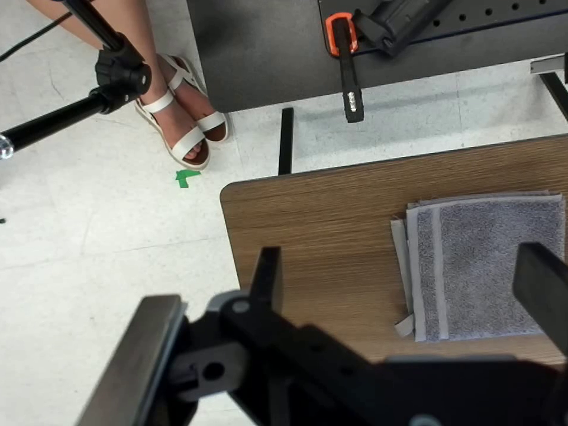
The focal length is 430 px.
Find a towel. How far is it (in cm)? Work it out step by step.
Pixel: (476, 265)
Edge pixels: (482, 195), (493, 337)
Size in the image = √((493 - 482)² + (337 - 195)²) = 142 px
Real size ≈ 17.7 cm
Distance from the camera = focal length × real size / size in the image = 430 × 17.7 / 142 = 53.6 cm
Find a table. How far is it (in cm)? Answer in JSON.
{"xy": [322, 231], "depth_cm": 54.1}
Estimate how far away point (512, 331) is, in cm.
52.5
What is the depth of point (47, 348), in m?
1.529
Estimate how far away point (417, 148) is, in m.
1.202
